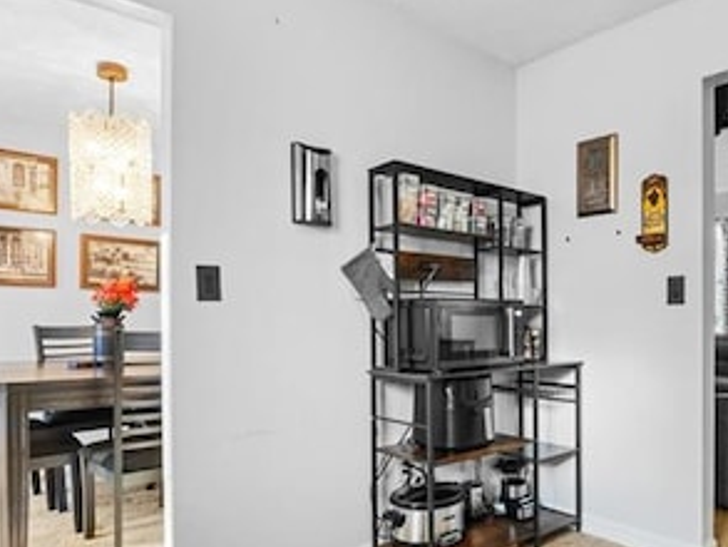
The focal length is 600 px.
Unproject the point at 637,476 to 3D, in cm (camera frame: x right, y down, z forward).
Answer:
(119, 88, 237)

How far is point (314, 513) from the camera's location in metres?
2.30

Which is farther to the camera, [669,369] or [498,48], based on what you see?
[498,48]

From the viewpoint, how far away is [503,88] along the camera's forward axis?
3.04 m

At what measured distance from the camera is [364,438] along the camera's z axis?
2.45m

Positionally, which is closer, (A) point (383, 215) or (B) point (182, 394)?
(B) point (182, 394)

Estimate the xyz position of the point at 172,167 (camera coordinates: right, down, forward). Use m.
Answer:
(-0.56, -0.32, 2.11)

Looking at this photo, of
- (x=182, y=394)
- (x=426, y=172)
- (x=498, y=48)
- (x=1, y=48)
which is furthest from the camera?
(x=1, y=48)

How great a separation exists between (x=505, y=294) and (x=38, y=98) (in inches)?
117

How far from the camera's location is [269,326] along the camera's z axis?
7.43ft

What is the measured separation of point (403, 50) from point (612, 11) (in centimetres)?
90

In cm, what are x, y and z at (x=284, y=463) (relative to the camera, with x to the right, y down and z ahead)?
(-26, 69, 225)

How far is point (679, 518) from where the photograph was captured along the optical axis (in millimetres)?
2187

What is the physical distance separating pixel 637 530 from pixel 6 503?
2.54 m

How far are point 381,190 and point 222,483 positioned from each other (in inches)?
48.8

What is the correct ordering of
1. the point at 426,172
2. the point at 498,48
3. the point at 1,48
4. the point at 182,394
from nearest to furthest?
the point at 182,394
the point at 426,172
the point at 498,48
the point at 1,48

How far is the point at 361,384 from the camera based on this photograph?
246cm

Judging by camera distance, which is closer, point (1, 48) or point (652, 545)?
point (652, 545)

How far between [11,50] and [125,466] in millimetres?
2149

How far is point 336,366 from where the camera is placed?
2.41 m

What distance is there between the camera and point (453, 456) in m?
2.23

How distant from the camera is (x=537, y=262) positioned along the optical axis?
2883 mm

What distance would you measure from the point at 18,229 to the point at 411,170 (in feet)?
10.2
